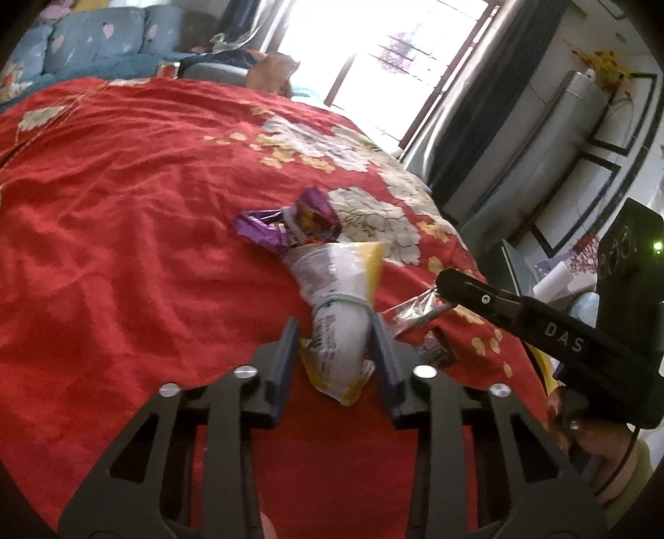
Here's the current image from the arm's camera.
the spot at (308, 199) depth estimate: 0.16 meters
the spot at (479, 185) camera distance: 1.73 meters
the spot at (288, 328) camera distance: 0.11 meters
